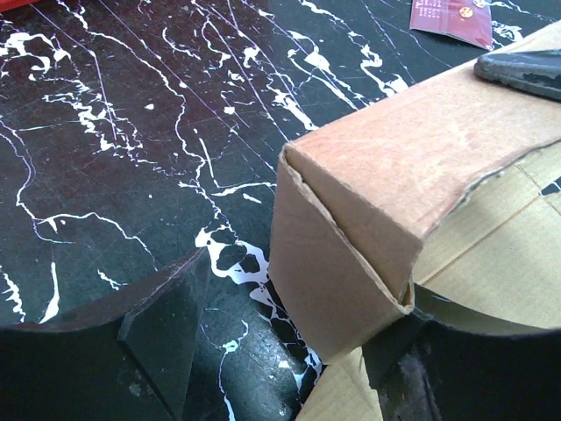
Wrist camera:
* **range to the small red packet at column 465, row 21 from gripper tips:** 270 mm.
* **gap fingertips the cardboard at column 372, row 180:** 78 mm.
